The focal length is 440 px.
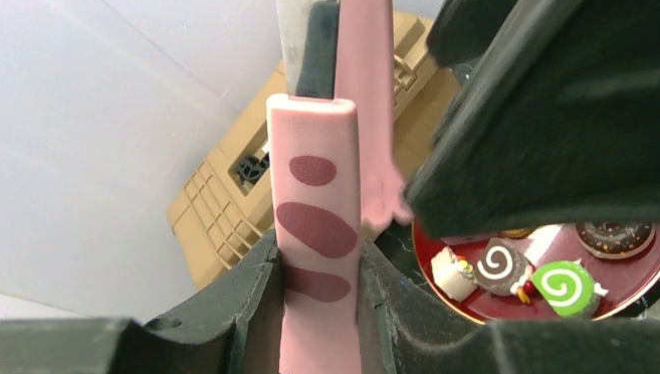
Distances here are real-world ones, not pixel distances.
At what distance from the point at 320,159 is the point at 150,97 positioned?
0.60 meters

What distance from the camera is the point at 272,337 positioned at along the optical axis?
0.10m

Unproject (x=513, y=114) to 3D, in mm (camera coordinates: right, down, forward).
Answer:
(28, -11, 65)

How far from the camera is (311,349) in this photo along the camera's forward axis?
0.425 ft

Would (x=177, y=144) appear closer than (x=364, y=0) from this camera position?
No

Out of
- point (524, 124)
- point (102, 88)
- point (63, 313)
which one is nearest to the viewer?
point (524, 124)

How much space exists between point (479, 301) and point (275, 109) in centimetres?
48.0

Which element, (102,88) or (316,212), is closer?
(316,212)

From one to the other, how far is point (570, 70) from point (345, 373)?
107mm

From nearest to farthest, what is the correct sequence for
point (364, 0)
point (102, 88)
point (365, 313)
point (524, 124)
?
point (524, 124), point (365, 313), point (364, 0), point (102, 88)

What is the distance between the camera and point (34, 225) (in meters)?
0.60

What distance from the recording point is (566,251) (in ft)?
1.56

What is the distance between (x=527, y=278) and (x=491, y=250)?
1.93 inches

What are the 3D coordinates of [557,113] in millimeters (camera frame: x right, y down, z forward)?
(33, -11, 64)

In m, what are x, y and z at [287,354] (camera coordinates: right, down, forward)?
(-0.013, 0.051, 0.131)

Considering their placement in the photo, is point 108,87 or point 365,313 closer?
point 365,313

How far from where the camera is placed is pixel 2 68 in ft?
1.73

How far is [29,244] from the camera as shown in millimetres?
607

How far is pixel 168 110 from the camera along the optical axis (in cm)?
64.6

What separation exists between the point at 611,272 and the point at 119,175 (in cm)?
64.3

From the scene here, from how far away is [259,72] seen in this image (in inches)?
27.26

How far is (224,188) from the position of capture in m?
0.58

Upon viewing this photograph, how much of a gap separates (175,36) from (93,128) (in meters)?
0.17
